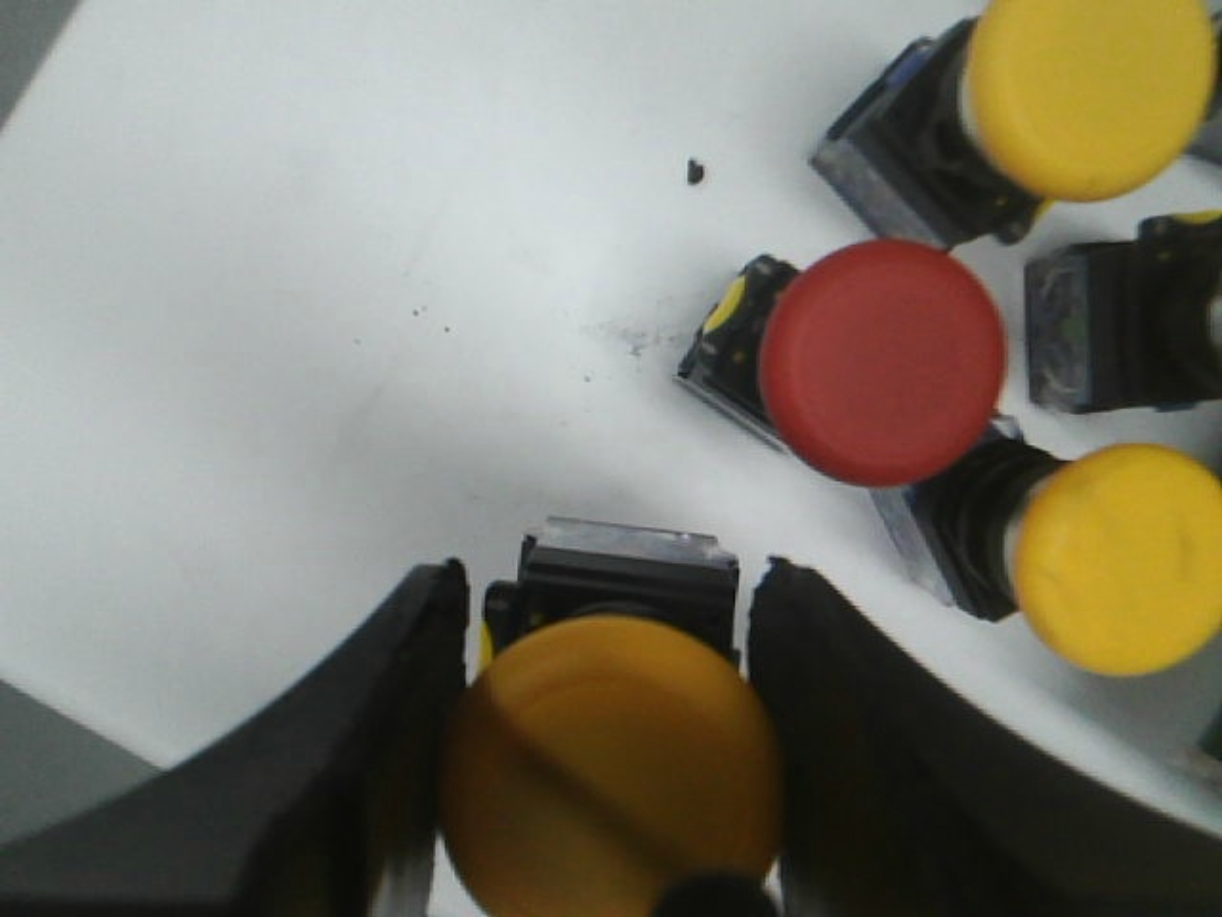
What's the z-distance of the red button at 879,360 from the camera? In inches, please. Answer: 5.6 in
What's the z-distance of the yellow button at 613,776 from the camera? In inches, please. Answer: 3.9 in
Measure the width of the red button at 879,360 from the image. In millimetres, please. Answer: 38 mm
